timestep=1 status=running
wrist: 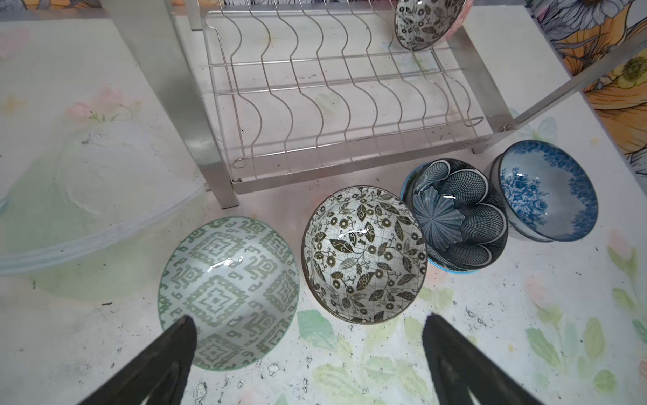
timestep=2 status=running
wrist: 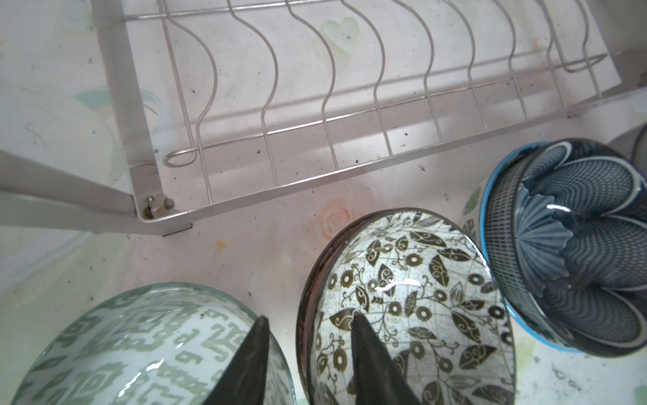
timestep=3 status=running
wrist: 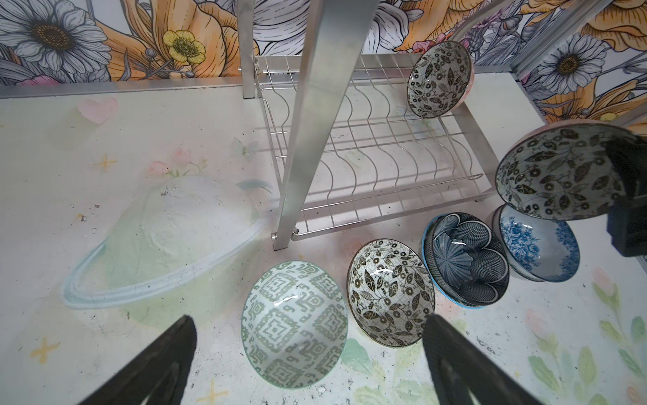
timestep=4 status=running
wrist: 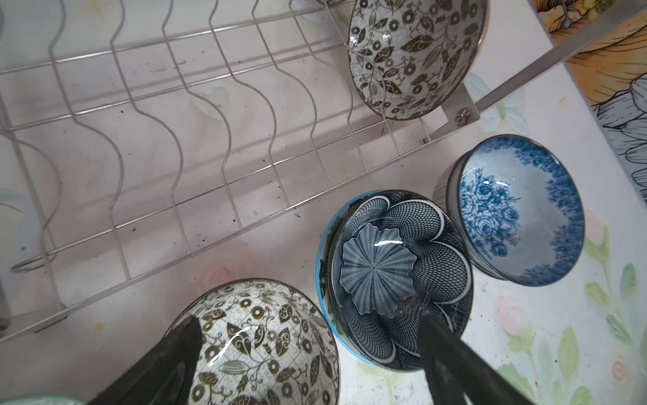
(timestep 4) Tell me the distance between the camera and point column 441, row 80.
Looking through the camera, point column 441, row 80 is about 21.2 centimeters away.
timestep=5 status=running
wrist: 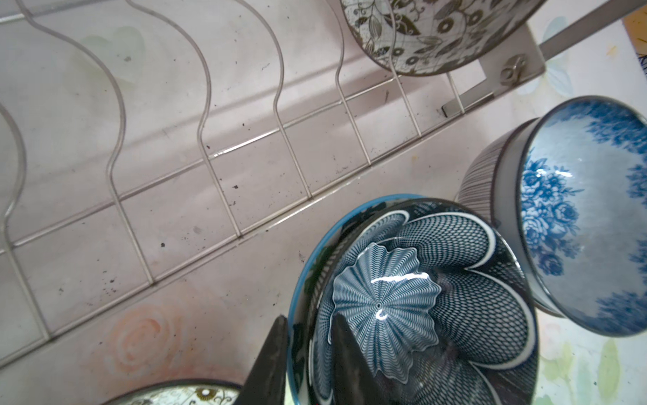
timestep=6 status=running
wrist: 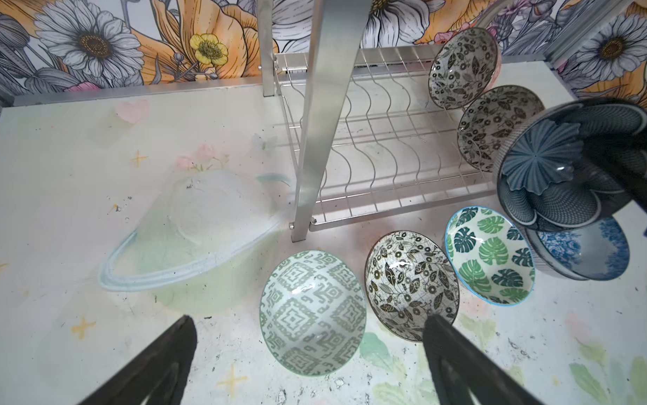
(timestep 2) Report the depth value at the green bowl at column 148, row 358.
Looking through the camera, the green bowl at column 148, row 358 is about 13.7 centimeters away.
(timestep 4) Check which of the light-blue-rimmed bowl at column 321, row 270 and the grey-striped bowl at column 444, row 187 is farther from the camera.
Of the pair the light-blue-rimmed bowl at column 321, row 270 and the grey-striped bowl at column 444, row 187, the one farther out is the grey-striped bowl.
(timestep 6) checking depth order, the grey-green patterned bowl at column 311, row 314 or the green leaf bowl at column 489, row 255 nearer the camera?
Of the grey-green patterned bowl at column 311, row 314 and the green leaf bowl at column 489, row 255, the lower depth value goes to the grey-green patterned bowl.
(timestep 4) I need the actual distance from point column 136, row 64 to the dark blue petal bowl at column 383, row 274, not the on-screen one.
Between point column 136, row 64 and the dark blue petal bowl at column 383, row 274, the distance is 29.1 centimeters.
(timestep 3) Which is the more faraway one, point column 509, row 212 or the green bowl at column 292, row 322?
Of point column 509, row 212 and the green bowl at column 292, row 322, the camera is farther from point column 509, row 212.
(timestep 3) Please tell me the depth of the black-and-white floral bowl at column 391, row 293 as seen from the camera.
The black-and-white floral bowl at column 391, row 293 lies at roughly 34.7 centimeters from the camera.
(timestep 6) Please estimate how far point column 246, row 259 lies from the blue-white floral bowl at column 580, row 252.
Measured in 3D, the distance from point column 246, row 259 to the blue-white floral bowl at column 580, row 252 is 47.6 centimeters.
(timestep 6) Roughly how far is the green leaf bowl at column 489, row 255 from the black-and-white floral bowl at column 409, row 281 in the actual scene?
Taking depth into account, the green leaf bowl at column 489, row 255 and the black-and-white floral bowl at column 409, row 281 are 13.3 centimeters apart.
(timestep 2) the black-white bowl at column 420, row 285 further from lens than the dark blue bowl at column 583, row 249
No.
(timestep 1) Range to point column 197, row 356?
The image puts point column 197, row 356 at a depth of 18.9 centimeters.
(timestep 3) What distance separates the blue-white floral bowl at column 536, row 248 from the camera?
Measured from the camera, the blue-white floral bowl at column 536, row 248 is 39.9 centimeters away.
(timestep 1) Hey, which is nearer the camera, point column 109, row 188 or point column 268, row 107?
In the comparison between point column 109, row 188 and point column 268, row 107, the closer to the camera is point column 109, row 188.
